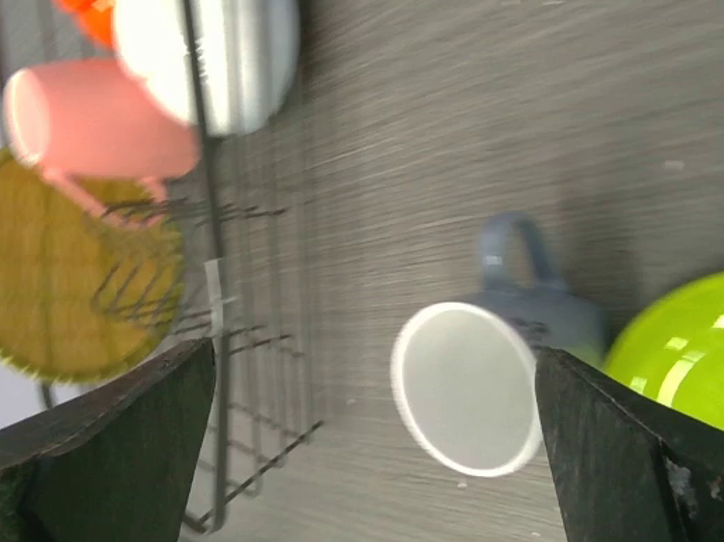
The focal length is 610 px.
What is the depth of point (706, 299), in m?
0.234
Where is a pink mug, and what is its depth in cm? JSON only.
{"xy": [88, 128], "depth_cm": 37.3}
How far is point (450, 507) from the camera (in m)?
0.367
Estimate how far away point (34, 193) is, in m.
0.413
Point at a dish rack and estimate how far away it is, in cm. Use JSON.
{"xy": [237, 205], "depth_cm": 45.6}
